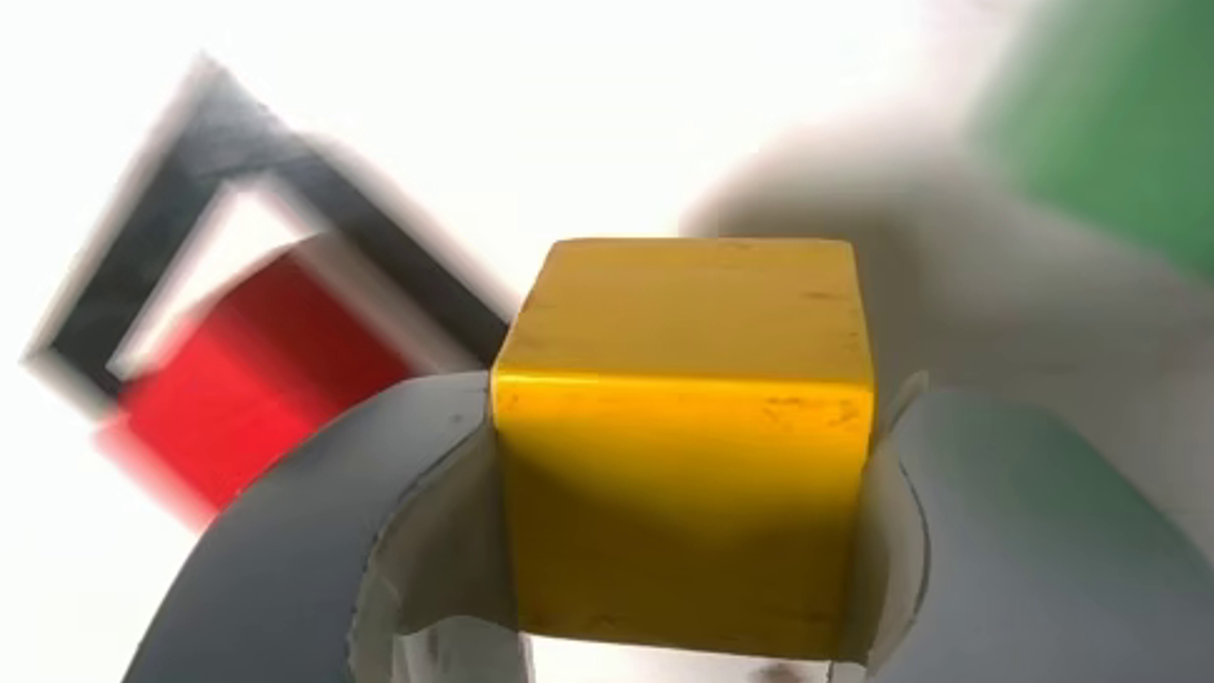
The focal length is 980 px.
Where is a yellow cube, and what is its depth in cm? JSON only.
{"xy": [687, 439], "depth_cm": 10.1}
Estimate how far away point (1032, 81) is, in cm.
15.7
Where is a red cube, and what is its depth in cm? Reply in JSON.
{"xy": [249, 369], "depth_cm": 17.7}
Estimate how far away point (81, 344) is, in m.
0.233
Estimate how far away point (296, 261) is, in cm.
20.4
